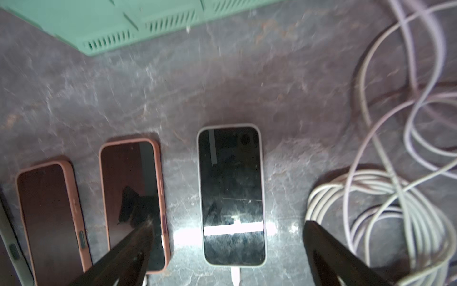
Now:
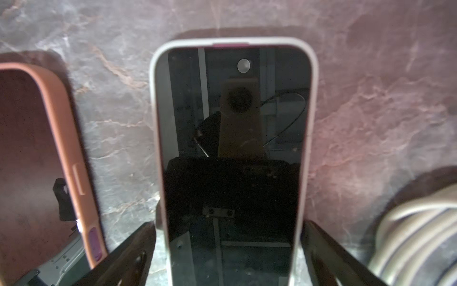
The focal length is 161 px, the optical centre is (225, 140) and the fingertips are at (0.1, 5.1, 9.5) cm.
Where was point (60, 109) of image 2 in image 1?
[157, 155]
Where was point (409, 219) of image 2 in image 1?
[317, 195]
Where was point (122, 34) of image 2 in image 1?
[183, 124]
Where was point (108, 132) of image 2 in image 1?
[174, 164]
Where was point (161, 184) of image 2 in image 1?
[199, 187]
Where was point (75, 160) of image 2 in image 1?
[160, 178]
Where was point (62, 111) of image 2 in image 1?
[158, 156]
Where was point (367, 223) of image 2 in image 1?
[301, 203]
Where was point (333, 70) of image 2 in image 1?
[270, 132]
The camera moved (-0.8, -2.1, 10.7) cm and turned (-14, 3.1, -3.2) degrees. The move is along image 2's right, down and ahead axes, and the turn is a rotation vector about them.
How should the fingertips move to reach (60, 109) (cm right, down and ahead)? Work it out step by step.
Match in image 1: (157, 155)
Lens distortion: small
Without the rotation = (157, 155) rotated by (14, -3.1, 3.2) degrees = (146, 111)
Shift in x = 146 - 60 = 86 px
Pixels from centre = 146 - 225 = -79 px
Depth = (focal length * move right - pixels from centre * move ahead) / shift = (161 * (-0.8) - (-79) * 10.7) / 86 = (-128.8 - (-845.3)) / 86 = 716.5 / 86 = 8.3 cm
Right of the camera = (x - centre x) * depth / focal length = (60 - 225) * 8.3 / 161 = -8.5 cm
Down from the camera = (y - centre y) * depth / focal length = (109 - 140) * 8.3 / 161 = -1.6 cm
Offset = (right, down, depth) - fingertips = (-8.5, -1.6, 8.3) - (0.1, 5.1, 9.5) = (-8.6, -6.7, -1.2) cm
Between the fingers? no
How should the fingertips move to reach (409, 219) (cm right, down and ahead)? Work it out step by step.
Match in image 1: (317, 195)
Lens distortion: small
Without the rotation = (317, 195) rotated by (14, -3.1, 3.2) degrees = (299, 157)
Shift in x = 299 - 409 = -110 px
Pixels from centre = 299 - 225 = 74 px
Depth = (focal length * move right - pixels from centre * move ahead) / shift = (161 * (-0.8) - 74 * 10.7) / (-110) = (-128.8 - 791.8) / (-110) = -920.6 / (-110) = 8.4 cm
Right of the camera ~ 9.6 cm
Down from the camera ~ 3.9 cm
Offset = (right, down, depth) - fingertips = (9.6, 3.9, 8.4) - (0.1, 5.1, 9.5) = (9.5, -1.2, -1.1) cm
Between the fingers? no
